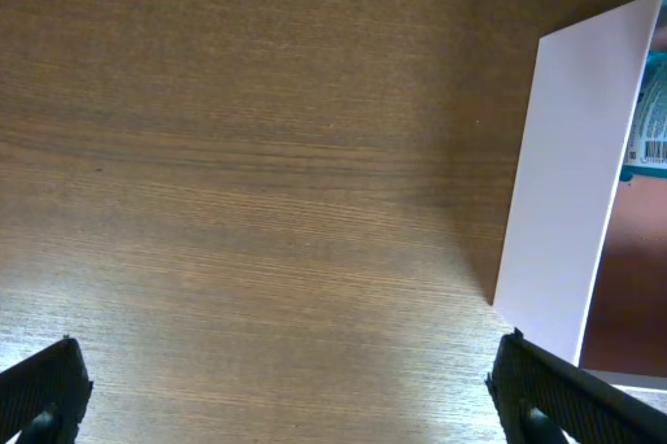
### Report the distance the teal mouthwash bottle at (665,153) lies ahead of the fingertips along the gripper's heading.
0.129m

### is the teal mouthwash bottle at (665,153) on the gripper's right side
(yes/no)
Yes

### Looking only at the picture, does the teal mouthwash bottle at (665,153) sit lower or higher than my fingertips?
Higher

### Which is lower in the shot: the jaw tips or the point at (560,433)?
The point at (560,433)

